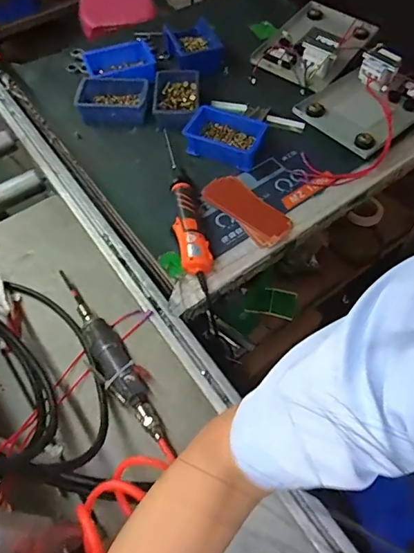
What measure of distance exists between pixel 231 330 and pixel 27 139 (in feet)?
2.046

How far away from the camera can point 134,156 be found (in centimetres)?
89.6

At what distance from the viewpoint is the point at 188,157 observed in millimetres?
896

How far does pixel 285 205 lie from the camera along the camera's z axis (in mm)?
833

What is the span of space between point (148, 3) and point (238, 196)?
4.519ft

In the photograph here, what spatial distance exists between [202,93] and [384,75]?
0.405 meters

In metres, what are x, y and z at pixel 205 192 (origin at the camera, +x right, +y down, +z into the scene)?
(-0.001, -0.160, 0.843)

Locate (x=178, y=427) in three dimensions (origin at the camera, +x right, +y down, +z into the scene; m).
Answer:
(-0.038, 0.212, 0.657)

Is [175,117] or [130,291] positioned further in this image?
[175,117]

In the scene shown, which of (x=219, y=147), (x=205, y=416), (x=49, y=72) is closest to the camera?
(x=205, y=416)

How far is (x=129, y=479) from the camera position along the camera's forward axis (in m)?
0.598

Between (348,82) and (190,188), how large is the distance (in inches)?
18.36

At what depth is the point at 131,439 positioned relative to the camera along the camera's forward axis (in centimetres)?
65.6

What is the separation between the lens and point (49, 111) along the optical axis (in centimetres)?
99.6

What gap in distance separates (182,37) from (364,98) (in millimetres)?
479

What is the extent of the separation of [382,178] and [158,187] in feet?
1.427

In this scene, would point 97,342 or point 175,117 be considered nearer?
point 97,342

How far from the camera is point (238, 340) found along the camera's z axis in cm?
108.5

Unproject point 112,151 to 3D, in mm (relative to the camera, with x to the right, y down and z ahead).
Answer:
(-189, -254, 913)

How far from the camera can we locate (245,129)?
34.83 inches

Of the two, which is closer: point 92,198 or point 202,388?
point 202,388

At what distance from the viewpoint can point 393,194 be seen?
46.70 inches

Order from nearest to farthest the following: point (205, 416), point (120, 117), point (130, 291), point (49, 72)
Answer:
point (205, 416) < point (130, 291) < point (120, 117) < point (49, 72)
